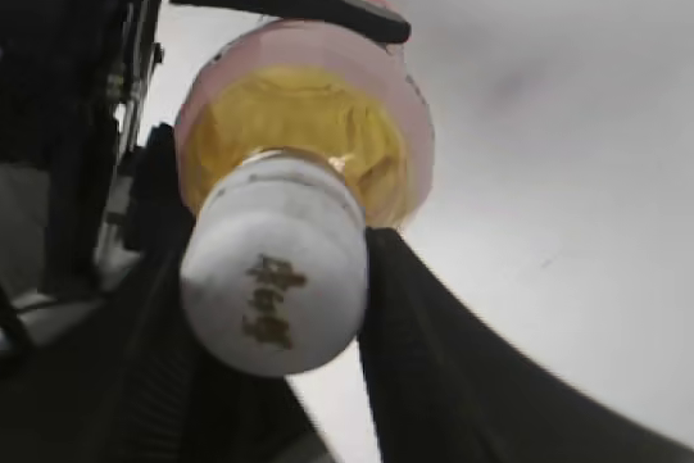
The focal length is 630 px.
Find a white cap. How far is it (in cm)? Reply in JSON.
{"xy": [273, 267], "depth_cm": 9.7}
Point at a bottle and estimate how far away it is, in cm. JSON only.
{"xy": [304, 139], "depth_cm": 13.4}
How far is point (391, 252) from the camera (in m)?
0.104
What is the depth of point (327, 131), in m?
0.134
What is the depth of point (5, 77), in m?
0.152
